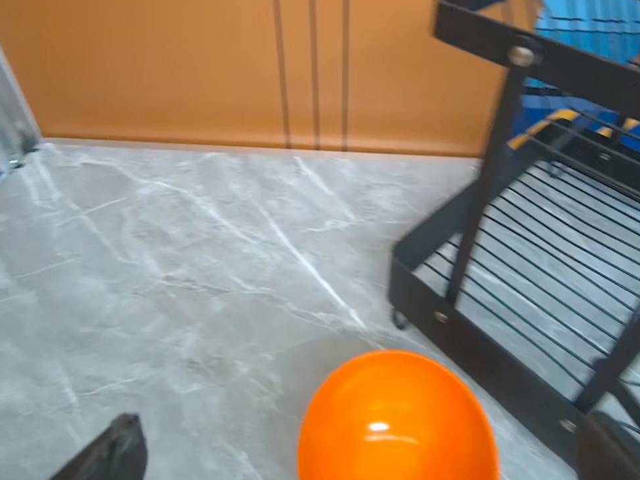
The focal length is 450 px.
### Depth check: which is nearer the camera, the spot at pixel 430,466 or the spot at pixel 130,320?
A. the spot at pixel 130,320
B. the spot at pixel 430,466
B.

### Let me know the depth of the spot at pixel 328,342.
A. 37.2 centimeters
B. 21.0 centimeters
A.

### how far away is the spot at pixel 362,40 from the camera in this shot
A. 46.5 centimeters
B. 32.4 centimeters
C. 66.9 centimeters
A.

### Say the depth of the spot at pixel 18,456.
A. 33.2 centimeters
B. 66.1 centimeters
A.

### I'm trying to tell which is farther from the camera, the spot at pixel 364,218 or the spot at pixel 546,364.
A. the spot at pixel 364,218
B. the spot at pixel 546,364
A.

